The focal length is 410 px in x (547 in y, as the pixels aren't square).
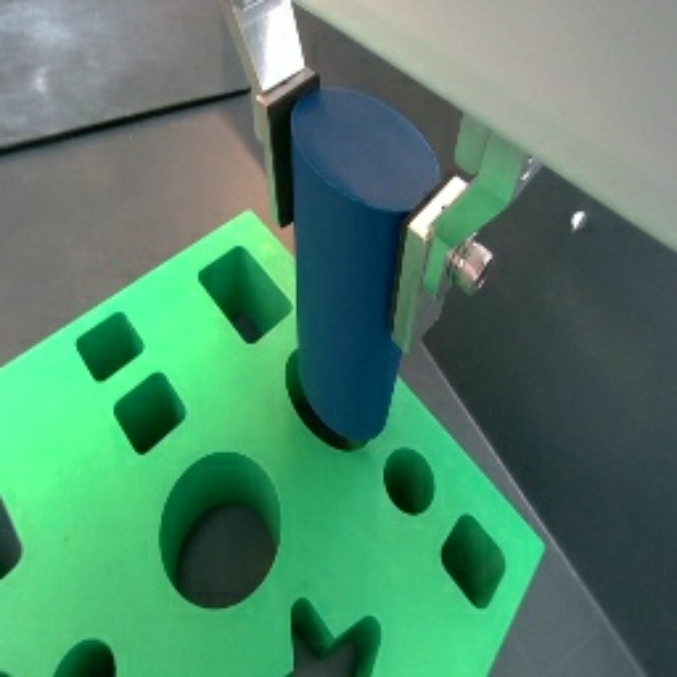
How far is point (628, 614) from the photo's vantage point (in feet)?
0.75

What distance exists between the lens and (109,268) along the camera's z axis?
30.0cm

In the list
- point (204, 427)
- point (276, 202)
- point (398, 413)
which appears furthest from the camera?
point (398, 413)

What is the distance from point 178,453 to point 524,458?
0.688 feet

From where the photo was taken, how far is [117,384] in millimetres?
205

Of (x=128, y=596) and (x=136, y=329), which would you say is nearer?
(x=128, y=596)

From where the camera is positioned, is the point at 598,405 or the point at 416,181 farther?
the point at 598,405

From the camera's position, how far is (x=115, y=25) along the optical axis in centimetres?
36.9

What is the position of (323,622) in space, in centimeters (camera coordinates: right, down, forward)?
(-0.3, 8.9, 17.1)

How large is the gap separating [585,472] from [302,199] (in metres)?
0.21

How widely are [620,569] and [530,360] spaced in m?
0.10

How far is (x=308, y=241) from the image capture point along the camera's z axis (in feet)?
0.46

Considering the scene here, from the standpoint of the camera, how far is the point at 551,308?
241mm

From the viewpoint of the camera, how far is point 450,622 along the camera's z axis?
0.18 meters

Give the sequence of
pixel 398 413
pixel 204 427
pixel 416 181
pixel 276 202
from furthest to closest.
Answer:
pixel 398 413
pixel 204 427
pixel 276 202
pixel 416 181

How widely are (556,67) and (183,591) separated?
0.738 feet

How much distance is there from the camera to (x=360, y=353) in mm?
157

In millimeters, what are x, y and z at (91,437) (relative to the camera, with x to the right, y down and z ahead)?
(-112, 35, 191)

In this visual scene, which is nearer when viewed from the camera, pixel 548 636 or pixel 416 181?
pixel 416 181

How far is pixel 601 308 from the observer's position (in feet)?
0.73

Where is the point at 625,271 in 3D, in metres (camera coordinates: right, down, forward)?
(0.152, -0.026, 0.211)

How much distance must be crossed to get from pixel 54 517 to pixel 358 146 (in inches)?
6.61

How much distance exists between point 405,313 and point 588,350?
0.503ft
